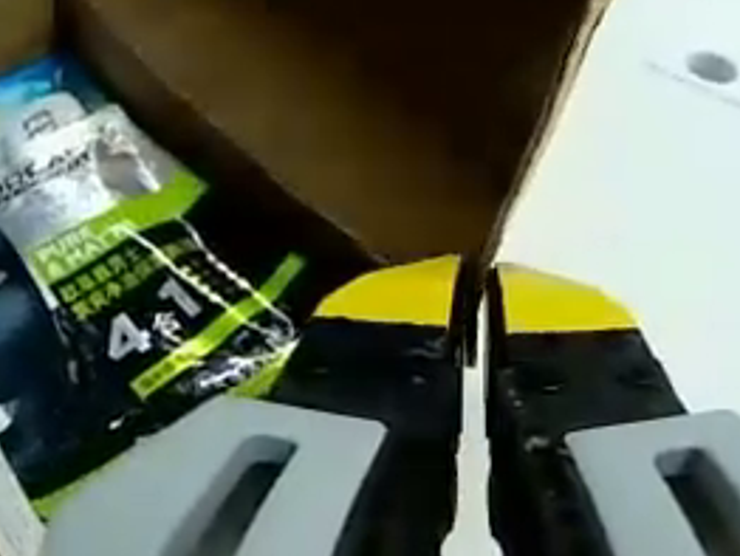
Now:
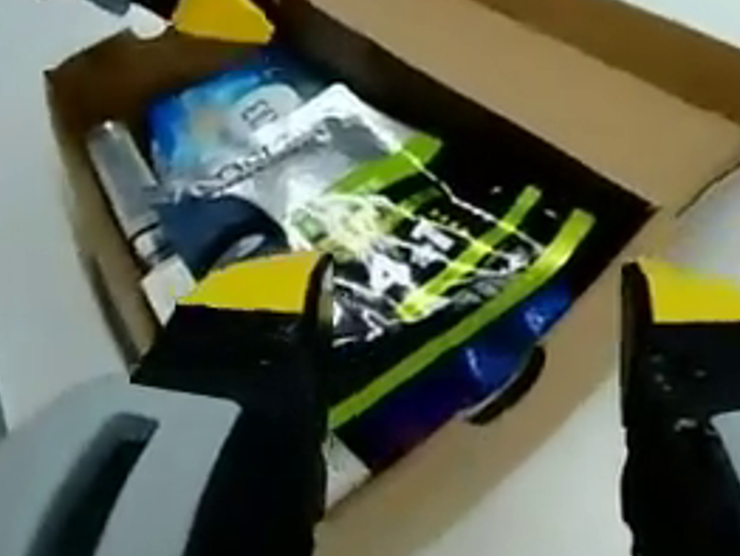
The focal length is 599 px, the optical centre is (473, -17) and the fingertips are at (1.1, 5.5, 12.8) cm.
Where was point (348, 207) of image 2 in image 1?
[96, 251]
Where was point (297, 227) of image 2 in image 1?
[41, 267]
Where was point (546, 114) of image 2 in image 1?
[305, 168]
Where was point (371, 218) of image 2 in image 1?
[117, 268]
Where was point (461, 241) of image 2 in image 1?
[213, 308]
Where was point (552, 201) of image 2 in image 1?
[314, 276]
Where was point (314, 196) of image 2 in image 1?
[65, 232]
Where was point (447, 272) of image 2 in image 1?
[192, 344]
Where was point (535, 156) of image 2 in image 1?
[290, 218]
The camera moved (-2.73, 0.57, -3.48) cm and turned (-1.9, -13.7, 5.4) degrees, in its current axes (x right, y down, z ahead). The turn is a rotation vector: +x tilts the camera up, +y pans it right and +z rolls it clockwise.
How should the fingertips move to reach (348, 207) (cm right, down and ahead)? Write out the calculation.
In image 1: (96, 251)
Lens distortion: too large to triangulate
Depth by eye ~ 21.4 cm
Right of the camera ~ -4.8 cm
Down from the camera ~ 8.6 cm
From the fingertips = (right, down, depth) - fingertips = (-4.8, 8.6, 21.4) - (1.1, 5.5, 12.8) = (-5.9, 3.1, 8.6) cm
Would closing now pinch that exact spot? no
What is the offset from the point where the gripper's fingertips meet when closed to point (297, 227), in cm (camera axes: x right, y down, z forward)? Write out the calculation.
In image 1: (41, 267)
Lens distortion: too large to triangulate
Depth by eye ~ 20.5 cm
Right of the camera ~ -6.6 cm
Down from the camera ~ 9.2 cm
From the fingertips = (right, down, depth) - fingertips = (-6.6, 9.2, 20.5) - (1.1, 5.5, 12.8) = (-7.7, 3.7, 7.7) cm
Would closing now pinch that exact spot? no
